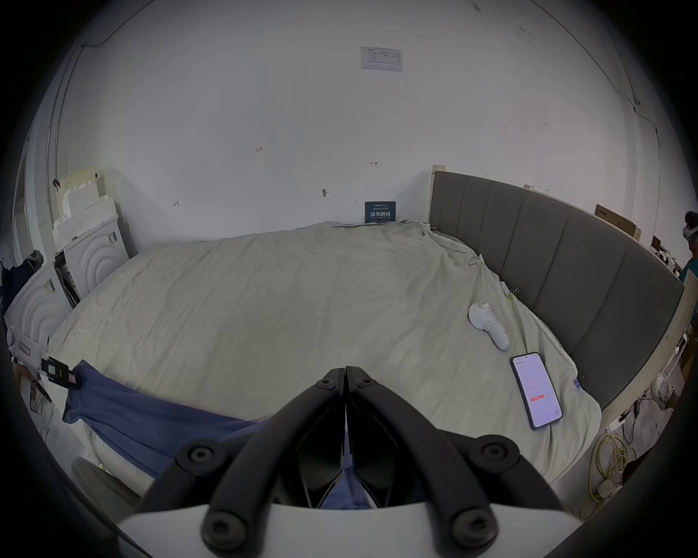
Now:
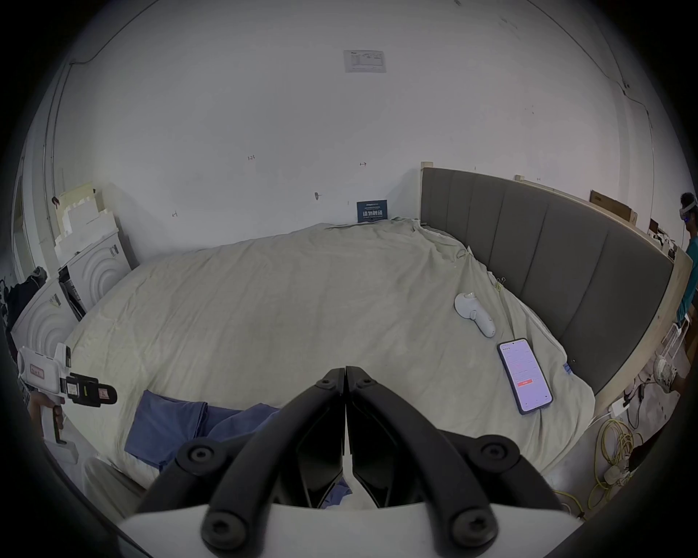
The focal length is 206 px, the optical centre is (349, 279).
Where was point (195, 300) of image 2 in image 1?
[192, 294]
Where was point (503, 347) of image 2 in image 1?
[516, 360]
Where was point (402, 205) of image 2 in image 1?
[410, 208]
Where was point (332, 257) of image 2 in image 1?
[339, 257]
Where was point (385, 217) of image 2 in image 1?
[393, 219]
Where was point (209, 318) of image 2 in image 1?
[207, 314]
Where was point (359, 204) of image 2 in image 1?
[367, 204]
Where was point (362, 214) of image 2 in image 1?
[369, 214]
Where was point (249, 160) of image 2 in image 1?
[257, 151]
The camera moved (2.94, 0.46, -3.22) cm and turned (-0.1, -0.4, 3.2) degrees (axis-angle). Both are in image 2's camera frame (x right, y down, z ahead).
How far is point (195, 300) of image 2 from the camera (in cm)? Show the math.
Match in image 1: (192, 294)
Lens distortion: too large to triangulate
Depth ~ 57.2 cm
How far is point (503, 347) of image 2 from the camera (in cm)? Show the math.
Match in image 1: (516, 360)
Lens distortion: too large to triangulate
Depth ~ 34.0 cm
